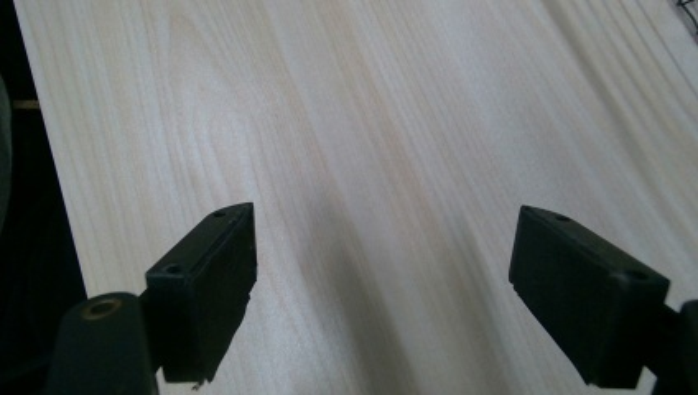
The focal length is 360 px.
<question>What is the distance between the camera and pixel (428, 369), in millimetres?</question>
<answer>122</answer>
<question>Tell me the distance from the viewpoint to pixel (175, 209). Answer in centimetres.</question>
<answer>14.0</answer>
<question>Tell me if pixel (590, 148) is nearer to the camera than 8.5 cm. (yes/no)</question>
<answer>No</answer>
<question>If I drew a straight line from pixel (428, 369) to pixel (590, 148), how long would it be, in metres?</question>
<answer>0.095</answer>
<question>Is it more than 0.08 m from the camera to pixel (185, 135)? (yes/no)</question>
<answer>Yes</answer>
